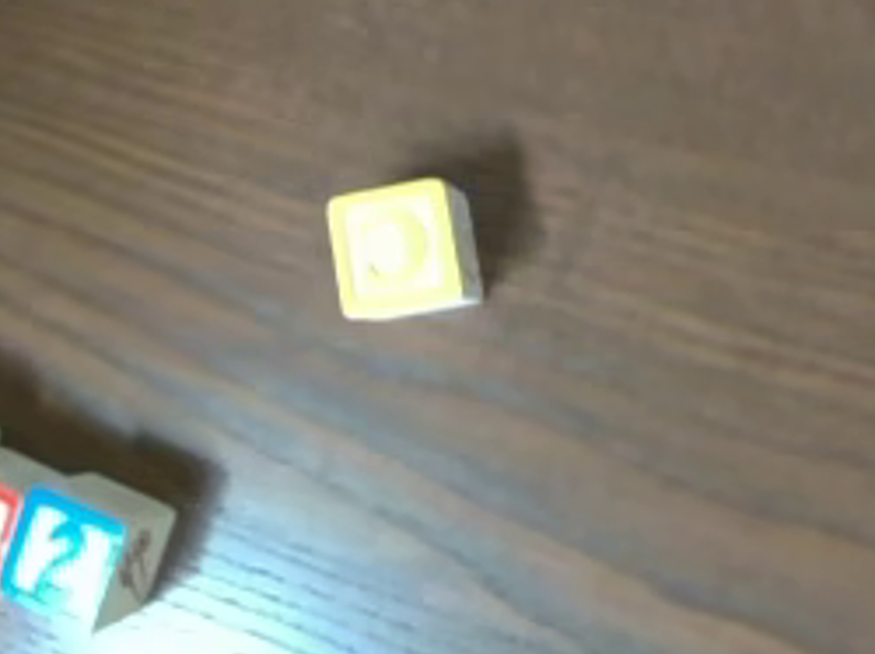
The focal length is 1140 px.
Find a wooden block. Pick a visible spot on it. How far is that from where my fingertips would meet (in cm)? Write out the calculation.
Where the fingertips would meet: pixel (354, 600), depth ≈ 9.5 cm
Wooden block: pixel (82, 561), depth ≈ 28.5 cm
Forward = object depth − fingertip depth = 28.5 − 9.5 = 19.0 cm
Right of the fingertips ≈ -6.9 cm
Down from the fingertips ≈ 6.0 cm
Straight-line distance = √(forward² + right² + down²) = √(19.0² + (-6.9)² + 6.0²) = 21.1 cm
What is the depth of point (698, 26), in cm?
29.0
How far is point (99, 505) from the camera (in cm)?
29.3
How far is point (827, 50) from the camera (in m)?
0.28
